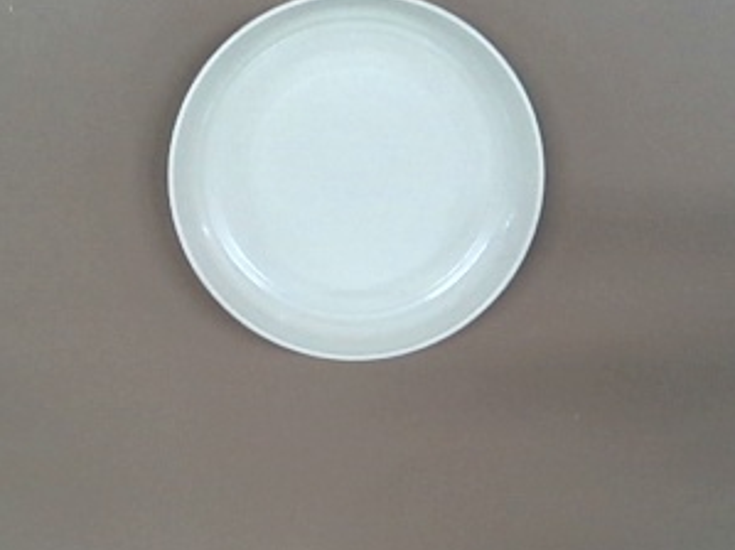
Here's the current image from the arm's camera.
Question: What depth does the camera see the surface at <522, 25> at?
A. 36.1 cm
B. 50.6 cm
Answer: B.

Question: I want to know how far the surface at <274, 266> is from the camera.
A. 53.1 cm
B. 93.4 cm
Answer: A.

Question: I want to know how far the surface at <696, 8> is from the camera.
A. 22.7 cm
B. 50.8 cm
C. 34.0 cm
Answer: B.

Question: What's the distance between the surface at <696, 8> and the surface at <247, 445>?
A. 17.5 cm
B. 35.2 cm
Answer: B.

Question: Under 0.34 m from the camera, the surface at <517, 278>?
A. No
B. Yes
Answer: A.

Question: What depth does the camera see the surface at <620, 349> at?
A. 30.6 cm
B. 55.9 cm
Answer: B.

